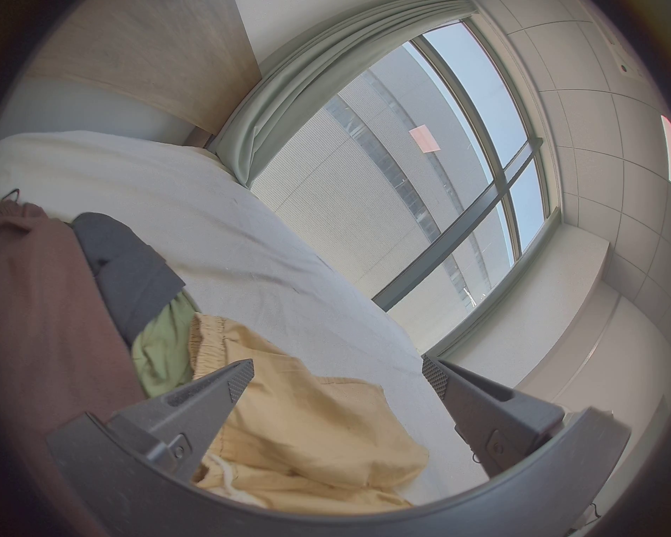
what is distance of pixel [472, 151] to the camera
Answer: Approx. 113 centimeters.
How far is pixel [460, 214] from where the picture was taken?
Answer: Approx. 137 centimeters.
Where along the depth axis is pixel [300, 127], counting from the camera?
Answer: Approx. 77 centimeters.
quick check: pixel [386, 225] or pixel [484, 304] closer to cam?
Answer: Pixel [386, 225].
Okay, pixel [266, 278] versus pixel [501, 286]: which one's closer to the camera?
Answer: Pixel [266, 278].
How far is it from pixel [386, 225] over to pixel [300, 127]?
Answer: Approx. 84 centimeters.
